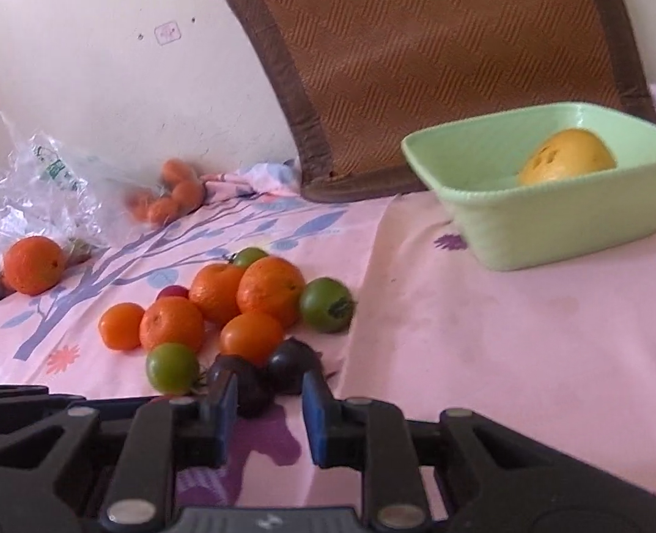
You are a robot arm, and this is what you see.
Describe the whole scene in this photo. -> A group of orange, green and dark round produce sits on a patterned cloth, in front of a dark gripper with two jaws. A clear plastic bag and more orange round items are on the left, and an open container holding a yellow item is on the right. A brown woven panel leans against a pale wall behind them.
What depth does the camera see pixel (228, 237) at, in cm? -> about 41.1 cm
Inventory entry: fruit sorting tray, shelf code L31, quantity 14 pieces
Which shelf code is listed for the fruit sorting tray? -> L31
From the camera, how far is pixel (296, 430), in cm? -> about 18.7 cm
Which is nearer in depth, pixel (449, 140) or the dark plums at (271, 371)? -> the dark plums at (271, 371)
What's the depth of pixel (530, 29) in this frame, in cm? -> about 36.4 cm
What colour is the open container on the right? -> The open container is pale green.
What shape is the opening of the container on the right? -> Roughly rectangular with rounded corners
